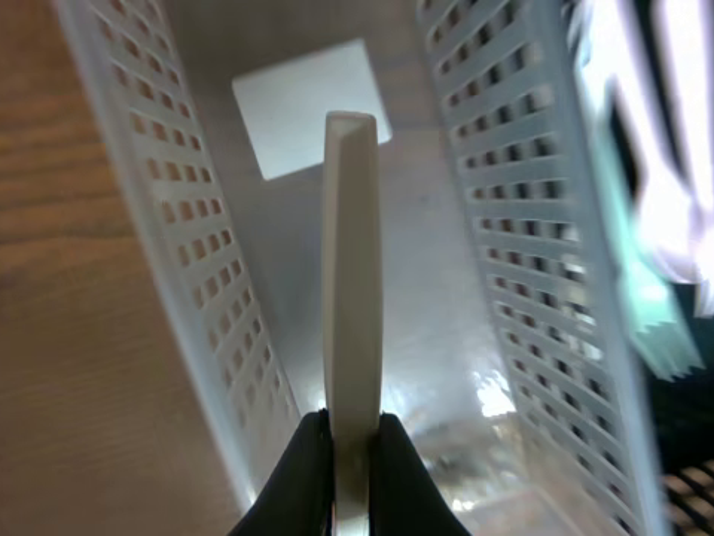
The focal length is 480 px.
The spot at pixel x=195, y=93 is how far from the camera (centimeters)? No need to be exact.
21 centimetres
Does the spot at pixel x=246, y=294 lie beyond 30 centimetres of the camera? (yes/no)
no
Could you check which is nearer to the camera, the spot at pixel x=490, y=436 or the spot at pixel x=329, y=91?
the spot at pixel x=329, y=91
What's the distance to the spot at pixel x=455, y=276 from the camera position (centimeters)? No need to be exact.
23 centimetres
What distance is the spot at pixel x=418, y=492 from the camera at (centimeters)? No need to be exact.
6 centimetres
